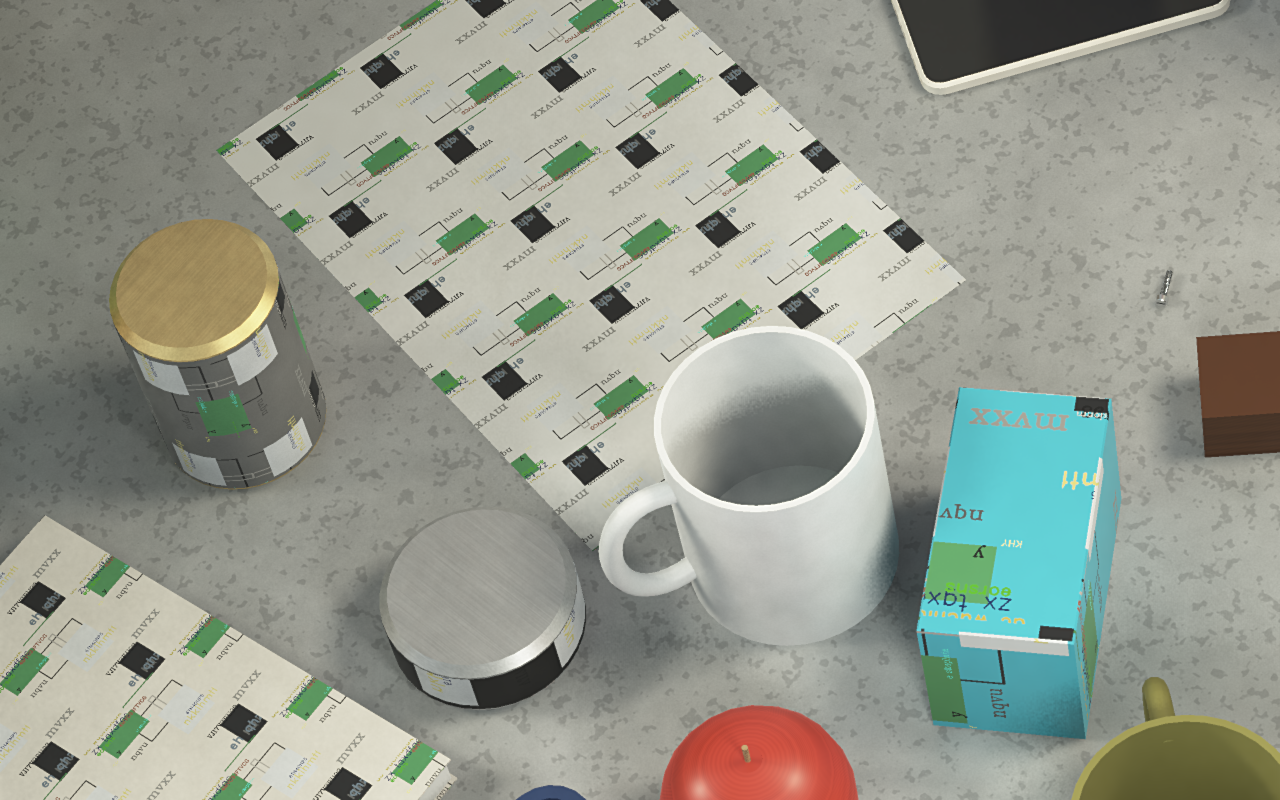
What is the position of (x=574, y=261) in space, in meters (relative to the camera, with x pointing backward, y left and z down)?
(-2.002, 0.030, -0.063)

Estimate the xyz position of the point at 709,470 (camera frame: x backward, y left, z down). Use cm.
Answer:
(-189.5, -3.0, 3.0)

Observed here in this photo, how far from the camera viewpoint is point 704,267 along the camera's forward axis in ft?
6.527

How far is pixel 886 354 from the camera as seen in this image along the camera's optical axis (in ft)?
6.396

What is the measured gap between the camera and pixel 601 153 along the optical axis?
2.034 metres

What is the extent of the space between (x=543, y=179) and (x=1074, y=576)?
37.4 cm

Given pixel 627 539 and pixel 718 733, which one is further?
pixel 627 539

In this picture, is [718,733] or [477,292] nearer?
[718,733]

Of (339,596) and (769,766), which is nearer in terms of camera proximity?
(769,766)

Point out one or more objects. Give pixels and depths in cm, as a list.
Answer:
- bolt (1163, 297): 193.8 cm
- can (218, 353): 187.0 cm

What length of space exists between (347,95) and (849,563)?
0.388 m

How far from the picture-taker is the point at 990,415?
1829 mm

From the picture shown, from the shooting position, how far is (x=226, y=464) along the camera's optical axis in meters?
1.938

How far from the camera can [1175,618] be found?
6.085ft

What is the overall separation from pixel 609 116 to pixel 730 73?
0.060 metres

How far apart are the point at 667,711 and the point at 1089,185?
0.320 m

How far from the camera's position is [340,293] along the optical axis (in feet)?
6.598

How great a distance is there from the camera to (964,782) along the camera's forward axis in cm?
182.6
